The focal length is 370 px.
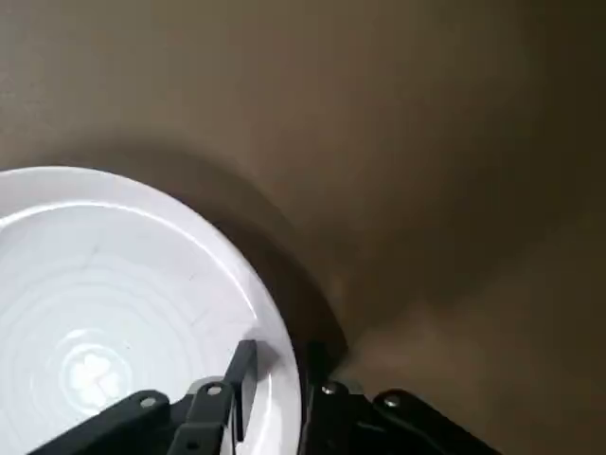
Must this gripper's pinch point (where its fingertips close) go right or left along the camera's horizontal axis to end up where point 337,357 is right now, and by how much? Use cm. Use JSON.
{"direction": "right", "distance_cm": 2.2}

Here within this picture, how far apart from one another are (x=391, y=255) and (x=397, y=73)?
0.071m

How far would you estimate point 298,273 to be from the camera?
0.148m

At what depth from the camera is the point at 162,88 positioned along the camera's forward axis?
0.144 metres

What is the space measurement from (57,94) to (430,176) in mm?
151

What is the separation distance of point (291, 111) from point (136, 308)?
0.102 metres

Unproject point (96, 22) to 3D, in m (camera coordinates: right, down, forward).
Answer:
(-0.082, -0.081, 0.143)

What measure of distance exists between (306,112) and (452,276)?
8.7cm

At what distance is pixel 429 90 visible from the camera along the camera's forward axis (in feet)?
0.461

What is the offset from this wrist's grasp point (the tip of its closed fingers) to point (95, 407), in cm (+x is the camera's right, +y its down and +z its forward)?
(-8.3, 2.3, 0.3)

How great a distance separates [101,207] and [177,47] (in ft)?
0.228

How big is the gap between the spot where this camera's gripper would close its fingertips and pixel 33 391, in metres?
0.109

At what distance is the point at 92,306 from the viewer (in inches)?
6.02

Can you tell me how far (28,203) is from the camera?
0.142 metres

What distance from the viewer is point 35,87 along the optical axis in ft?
0.475

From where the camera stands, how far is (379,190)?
145mm

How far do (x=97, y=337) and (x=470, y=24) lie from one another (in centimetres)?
19.6

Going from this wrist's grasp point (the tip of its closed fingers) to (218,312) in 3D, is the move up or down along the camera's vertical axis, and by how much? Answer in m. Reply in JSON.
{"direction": "up", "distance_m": 0.021}

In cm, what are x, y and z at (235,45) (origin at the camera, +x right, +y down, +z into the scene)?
(-2.7, -7.1, 14.2)

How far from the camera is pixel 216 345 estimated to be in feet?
0.487

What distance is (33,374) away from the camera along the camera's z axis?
156 millimetres

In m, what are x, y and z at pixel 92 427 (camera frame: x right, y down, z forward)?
(-0.053, 0.050, 0.091)
